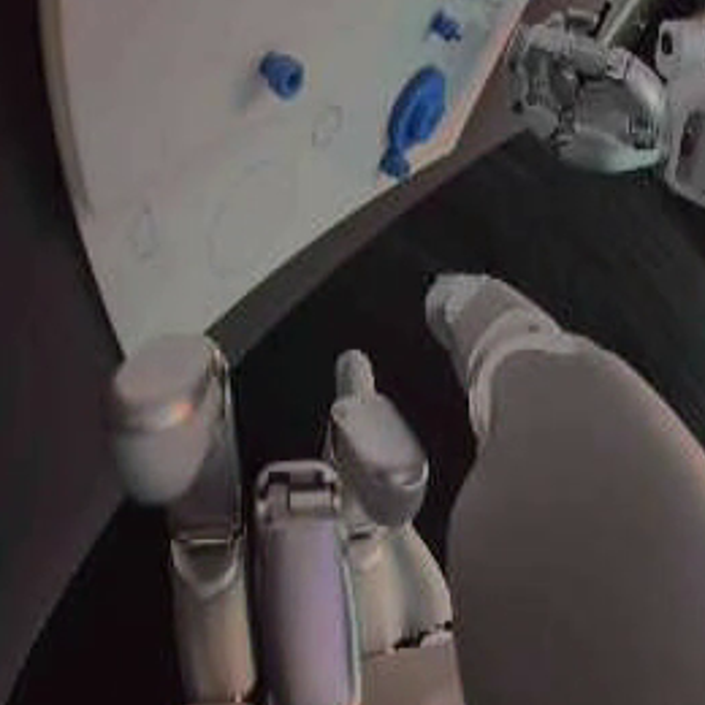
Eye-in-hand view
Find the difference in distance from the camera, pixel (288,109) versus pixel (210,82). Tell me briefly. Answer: Estimated 2.1 inches.
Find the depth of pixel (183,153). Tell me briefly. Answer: Roughly 5.4 inches from the viewpoint.
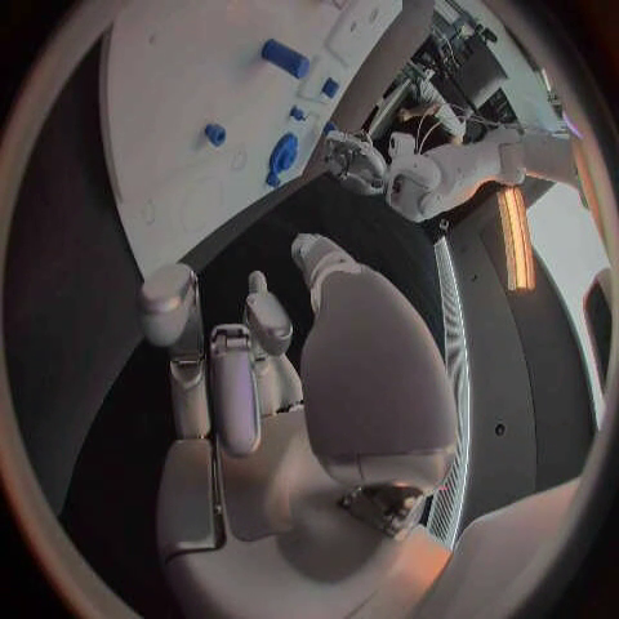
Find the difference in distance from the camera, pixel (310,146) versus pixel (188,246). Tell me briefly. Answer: Estimated 4.8 inches.
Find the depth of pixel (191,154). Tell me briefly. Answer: Roughly 4.0 inches from the viewpoint.
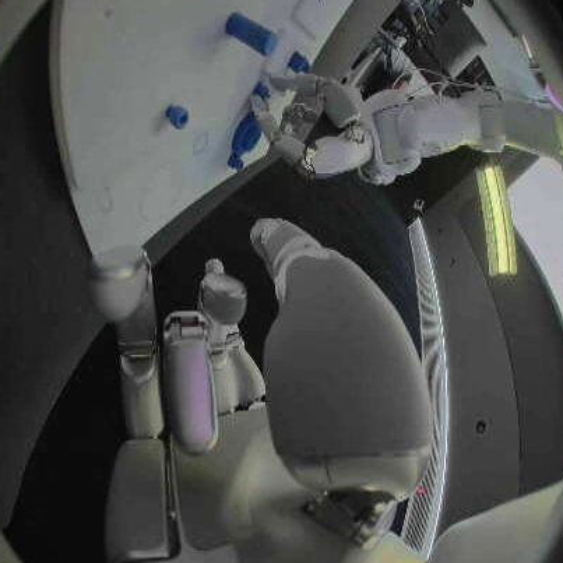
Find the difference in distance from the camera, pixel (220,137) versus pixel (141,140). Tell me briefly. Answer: Estimated 4.3 inches.
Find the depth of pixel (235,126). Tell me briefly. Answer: Roughly 8.8 inches from the viewpoint.
